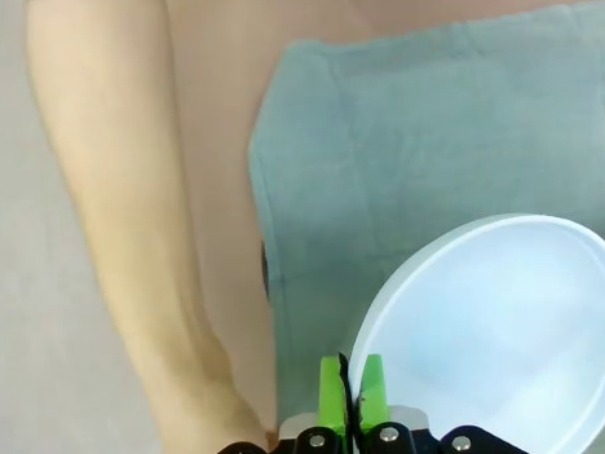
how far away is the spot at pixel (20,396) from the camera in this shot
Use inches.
55.6 in
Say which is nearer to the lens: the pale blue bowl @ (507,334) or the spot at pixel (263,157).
The pale blue bowl @ (507,334)
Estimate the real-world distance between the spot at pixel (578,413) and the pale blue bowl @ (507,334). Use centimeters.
5.3 cm
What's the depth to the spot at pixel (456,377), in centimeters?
16.6 cm
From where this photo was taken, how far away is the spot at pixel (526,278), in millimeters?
153 mm
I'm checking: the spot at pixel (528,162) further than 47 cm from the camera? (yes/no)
No
